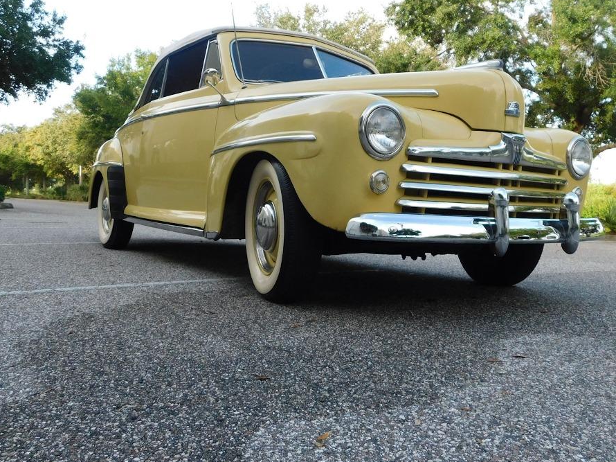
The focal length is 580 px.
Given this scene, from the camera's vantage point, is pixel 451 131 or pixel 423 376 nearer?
pixel 423 376

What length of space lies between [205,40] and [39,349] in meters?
3.12

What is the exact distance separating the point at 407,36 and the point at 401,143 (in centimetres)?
1662

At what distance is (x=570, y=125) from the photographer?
15.7m

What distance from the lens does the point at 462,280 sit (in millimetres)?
4618

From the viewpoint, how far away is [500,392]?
2.04 meters

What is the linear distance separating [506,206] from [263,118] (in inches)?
59.3

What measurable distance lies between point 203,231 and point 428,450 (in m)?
2.78

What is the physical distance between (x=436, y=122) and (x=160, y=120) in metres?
2.92

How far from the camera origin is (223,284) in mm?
4105

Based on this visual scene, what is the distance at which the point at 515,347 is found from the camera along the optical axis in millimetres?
2603

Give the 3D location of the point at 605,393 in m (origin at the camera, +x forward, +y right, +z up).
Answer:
(2.04, 1.06, -0.58)

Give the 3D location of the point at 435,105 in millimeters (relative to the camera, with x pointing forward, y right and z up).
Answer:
(3305, 743, 734)

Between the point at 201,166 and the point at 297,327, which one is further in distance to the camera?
the point at 201,166

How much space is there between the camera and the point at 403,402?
76.3 inches

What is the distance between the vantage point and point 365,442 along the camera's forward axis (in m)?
1.66

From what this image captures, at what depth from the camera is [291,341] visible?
104 inches

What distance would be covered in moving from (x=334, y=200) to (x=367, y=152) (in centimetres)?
30

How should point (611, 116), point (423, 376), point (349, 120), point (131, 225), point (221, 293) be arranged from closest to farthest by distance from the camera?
point (423, 376) < point (349, 120) < point (221, 293) < point (131, 225) < point (611, 116)

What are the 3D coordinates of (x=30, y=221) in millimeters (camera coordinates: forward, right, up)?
(11321, -5270, 203)

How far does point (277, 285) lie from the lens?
3.31 m

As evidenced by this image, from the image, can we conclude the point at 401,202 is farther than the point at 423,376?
Yes

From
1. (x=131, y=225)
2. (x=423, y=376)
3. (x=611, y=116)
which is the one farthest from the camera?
(x=611, y=116)
